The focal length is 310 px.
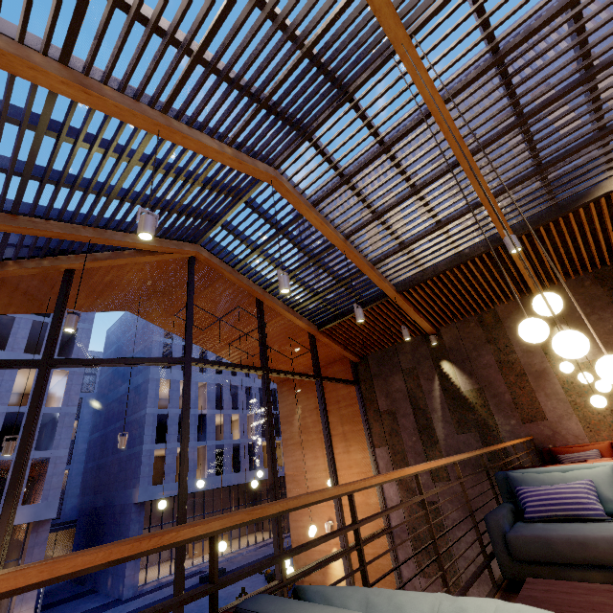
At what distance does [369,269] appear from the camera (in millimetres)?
7113

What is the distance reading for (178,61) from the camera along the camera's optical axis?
3445 mm

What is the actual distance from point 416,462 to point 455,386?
2.34m

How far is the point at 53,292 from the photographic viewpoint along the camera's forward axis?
716 centimetres

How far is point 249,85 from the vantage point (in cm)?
399

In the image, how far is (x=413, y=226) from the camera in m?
6.36

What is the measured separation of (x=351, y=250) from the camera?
671cm

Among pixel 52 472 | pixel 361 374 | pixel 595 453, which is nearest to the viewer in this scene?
pixel 595 453

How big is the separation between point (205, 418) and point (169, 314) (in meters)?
25.4

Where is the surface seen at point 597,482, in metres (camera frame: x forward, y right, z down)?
(3.01, 2.85, 1.73)

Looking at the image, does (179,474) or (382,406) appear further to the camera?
(382,406)

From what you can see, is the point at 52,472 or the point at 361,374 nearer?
the point at 361,374

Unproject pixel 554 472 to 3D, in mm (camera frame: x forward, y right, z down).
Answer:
(3312, 2676, 1796)

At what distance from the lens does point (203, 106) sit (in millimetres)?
4039

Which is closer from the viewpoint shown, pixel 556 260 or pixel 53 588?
pixel 556 260

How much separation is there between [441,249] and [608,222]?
297cm

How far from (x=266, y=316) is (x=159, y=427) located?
3299cm

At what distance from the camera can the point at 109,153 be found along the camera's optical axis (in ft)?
13.8

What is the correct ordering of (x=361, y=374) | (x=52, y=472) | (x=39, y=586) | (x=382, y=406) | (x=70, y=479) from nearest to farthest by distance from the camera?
(x=39, y=586)
(x=382, y=406)
(x=361, y=374)
(x=52, y=472)
(x=70, y=479)

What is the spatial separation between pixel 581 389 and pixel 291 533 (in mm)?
9630

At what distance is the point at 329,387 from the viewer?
10969 mm

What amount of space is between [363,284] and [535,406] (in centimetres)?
477

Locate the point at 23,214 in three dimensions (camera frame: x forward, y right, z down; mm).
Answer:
(4801, -4433, -1448)
